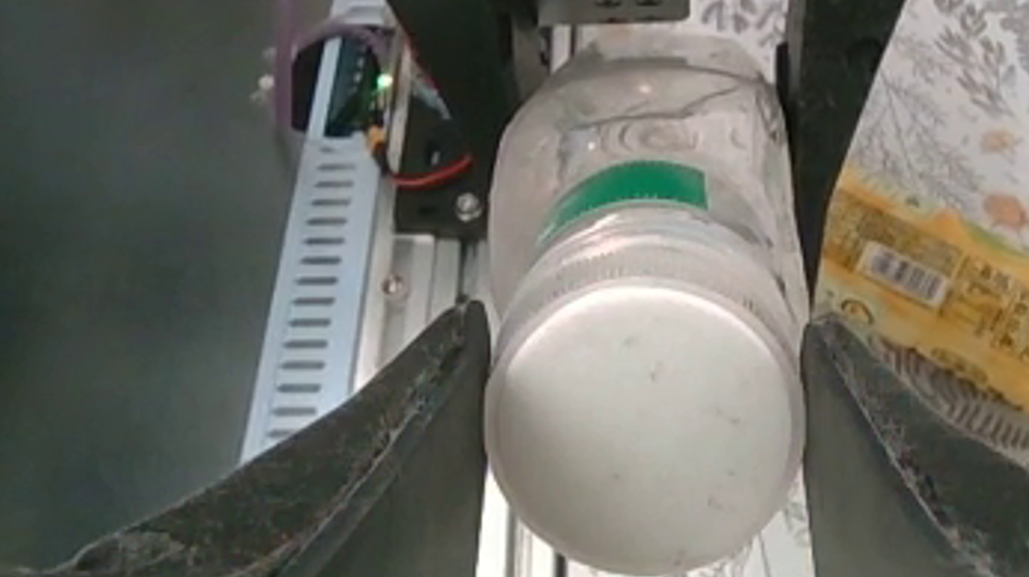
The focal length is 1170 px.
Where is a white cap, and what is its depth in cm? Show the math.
Pixel: (646, 391)
Endpoints: (643, 239), (643, 572)
Size in pixels = 572 - 239 = 333 px
Actual size ≈ 4.1 cm
Depth = focal length * actual size / size in pixels = 1170 * 4.1 / 333 = 14.4 cm
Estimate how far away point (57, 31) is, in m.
0.62
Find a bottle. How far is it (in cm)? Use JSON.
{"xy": [646, 263], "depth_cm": 14.0}
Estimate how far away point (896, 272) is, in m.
0.48
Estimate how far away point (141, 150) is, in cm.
57.2
